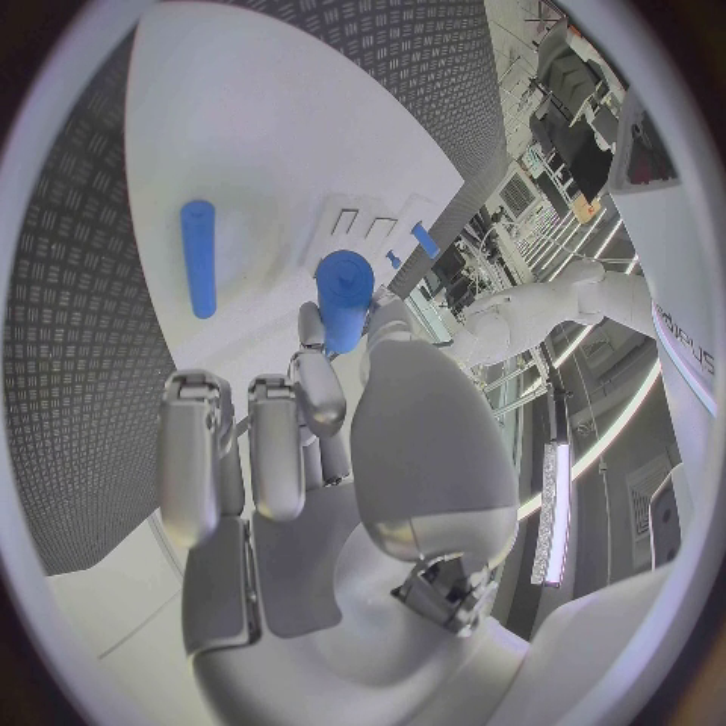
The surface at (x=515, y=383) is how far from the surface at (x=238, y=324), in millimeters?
2944 millimeters

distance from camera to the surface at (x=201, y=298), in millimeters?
80 millimeters

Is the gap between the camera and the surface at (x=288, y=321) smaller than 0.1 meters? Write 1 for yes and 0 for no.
0

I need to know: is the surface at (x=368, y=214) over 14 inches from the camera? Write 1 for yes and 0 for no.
0

